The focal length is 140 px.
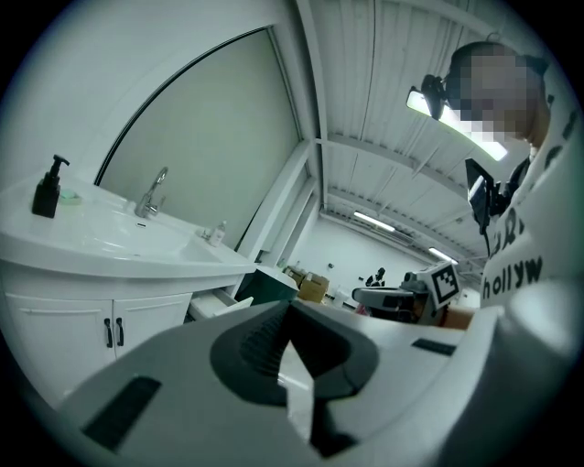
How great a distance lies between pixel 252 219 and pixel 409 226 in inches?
140.42

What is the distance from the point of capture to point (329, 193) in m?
3.382

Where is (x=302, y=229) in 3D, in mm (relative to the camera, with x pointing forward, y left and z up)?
(3420, -262, 103)

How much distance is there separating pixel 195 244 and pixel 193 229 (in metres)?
0.183

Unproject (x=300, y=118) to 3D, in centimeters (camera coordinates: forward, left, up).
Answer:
(155.6, -11.9, 156.2)

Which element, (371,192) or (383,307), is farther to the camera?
(371,192)

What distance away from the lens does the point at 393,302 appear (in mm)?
182

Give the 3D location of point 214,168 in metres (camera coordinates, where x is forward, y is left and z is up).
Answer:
(0.968, 0.622, 0.529)

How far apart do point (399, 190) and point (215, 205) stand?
121.79 inches

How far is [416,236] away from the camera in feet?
10.411

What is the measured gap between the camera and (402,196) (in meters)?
2.354

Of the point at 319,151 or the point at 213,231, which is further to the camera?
the point at 319,151

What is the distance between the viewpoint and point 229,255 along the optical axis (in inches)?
29.31

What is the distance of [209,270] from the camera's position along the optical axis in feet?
1.452

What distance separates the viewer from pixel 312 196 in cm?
358.2

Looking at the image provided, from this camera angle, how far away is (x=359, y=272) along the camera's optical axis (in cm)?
396.3

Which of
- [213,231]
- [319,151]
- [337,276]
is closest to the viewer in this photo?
[213,231]

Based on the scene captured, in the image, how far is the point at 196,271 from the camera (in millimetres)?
386

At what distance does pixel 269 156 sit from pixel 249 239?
1.067 m

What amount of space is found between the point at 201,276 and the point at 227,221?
1.067 m

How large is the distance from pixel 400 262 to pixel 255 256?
4.432 m

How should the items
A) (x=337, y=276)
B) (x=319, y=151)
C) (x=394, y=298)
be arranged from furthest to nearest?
(x=337, y=276) → (x=319, y=151) → (x=394, y=298)

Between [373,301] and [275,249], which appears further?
[275,249]
